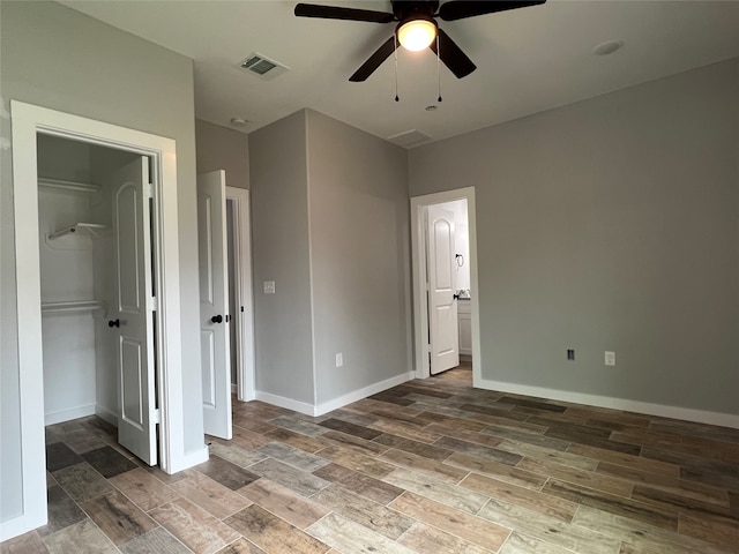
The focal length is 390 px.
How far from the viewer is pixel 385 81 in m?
3.15

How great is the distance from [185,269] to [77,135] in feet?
3.13

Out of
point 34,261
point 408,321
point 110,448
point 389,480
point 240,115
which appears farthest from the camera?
point 408,321

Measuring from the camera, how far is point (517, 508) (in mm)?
2092

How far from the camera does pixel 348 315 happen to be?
3.99m

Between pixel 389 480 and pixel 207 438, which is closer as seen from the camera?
pixel 389 480

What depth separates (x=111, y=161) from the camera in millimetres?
3189

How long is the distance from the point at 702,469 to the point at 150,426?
3528mm

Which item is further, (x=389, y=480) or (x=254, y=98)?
(x=254, y=98)

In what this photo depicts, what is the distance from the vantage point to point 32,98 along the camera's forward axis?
81.4 inches

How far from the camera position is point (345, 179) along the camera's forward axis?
4016 millimetres

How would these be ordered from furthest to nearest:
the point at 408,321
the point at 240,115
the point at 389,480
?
the point at 408,321
the point at 240,115
the point at 389,480

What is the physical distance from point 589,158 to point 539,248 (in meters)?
0.92

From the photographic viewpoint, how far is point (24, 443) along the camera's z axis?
1987mm

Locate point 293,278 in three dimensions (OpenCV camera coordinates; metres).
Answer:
(-0.72, 0.02, 3.76)

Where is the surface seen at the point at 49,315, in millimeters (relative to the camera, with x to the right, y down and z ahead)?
(-2888, 349, 3555)

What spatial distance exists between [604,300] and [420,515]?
2.62 m

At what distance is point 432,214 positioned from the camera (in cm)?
506

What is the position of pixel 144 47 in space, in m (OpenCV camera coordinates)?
(-1.43, -1.46, 2.52)

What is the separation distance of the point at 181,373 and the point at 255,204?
2.05 m

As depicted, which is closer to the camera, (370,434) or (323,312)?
(370,434)

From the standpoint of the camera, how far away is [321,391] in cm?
366

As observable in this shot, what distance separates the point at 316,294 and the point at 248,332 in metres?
0.97
